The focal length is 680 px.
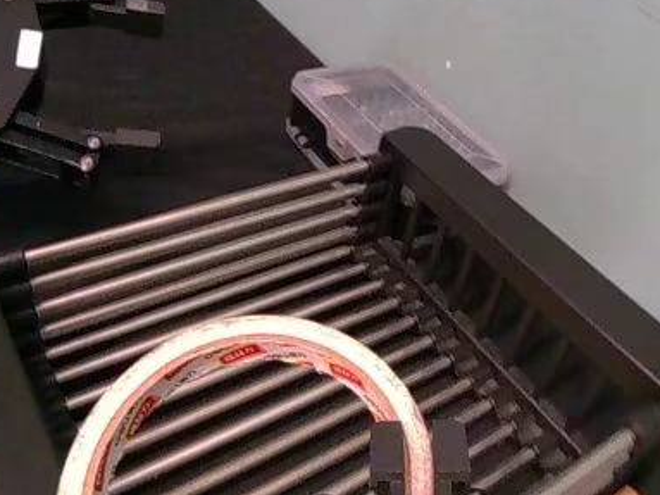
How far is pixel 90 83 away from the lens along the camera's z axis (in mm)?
549

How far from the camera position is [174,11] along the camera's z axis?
0.67 meters

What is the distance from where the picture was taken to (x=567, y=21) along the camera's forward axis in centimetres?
37.5

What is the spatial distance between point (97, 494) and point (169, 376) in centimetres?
3.4

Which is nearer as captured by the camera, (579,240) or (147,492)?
(147,492)

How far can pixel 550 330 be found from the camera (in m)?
0.31

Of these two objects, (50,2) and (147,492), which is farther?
(50,2)

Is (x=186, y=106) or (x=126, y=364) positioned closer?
(x=126, y=364)

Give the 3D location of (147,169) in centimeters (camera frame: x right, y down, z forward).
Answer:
(-12.3, -5.3, 47.3)

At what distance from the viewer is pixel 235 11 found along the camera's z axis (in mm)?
687

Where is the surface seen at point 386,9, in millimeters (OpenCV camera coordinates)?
(45, -187, 526)

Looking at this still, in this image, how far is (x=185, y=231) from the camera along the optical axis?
1.098ft

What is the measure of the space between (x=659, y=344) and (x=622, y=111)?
0.14m

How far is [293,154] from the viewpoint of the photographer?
506mm

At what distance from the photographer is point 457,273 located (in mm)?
367

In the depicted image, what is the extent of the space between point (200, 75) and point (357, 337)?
314mm

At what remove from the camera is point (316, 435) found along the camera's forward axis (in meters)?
0.32

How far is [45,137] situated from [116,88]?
276 mm

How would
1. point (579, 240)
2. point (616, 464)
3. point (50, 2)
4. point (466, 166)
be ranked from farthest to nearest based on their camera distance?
point (579, 240)
point (466, 166)
point (50, 2)
point (616, 464)

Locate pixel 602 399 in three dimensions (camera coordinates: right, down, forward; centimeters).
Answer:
(12.2, 6.8, 29.5)

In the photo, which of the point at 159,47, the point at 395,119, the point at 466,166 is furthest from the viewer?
the point at 159,47

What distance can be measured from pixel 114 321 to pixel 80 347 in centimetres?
2.0

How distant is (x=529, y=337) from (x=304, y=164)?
23.0 cm
